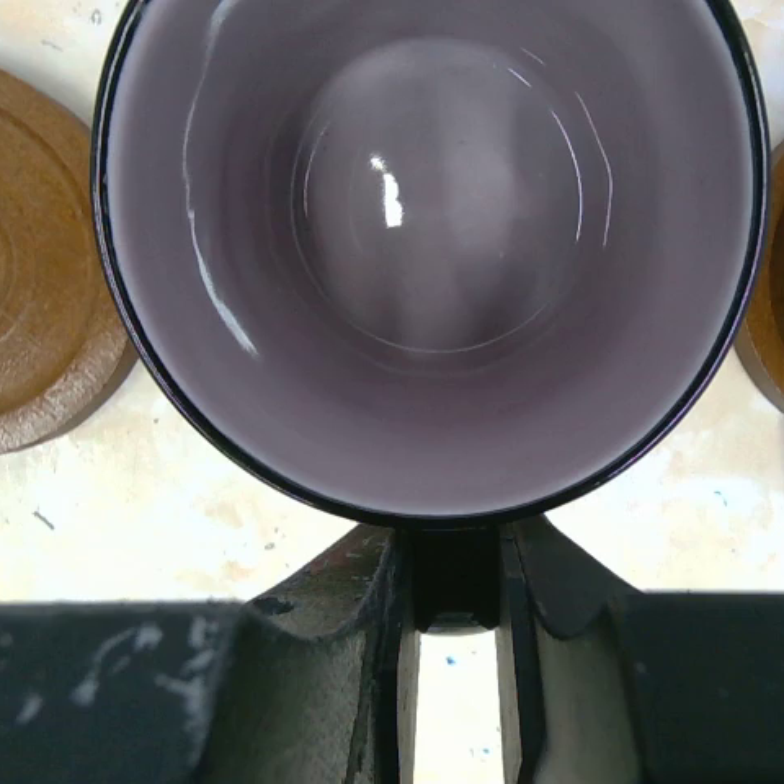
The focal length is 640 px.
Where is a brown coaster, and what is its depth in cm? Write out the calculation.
Position in the image: (43, 342)
Edges: (44, 95), (44, 438)
Apparent span = 438 - 95 = 343 px
Real span: about 9.2 cm
Depth = focal length * real span / apparent span = 640 * 9.2 / 343 = 17.2 cm
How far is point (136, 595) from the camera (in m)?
0.195
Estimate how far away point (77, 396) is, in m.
0.178
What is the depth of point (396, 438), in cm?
10.1
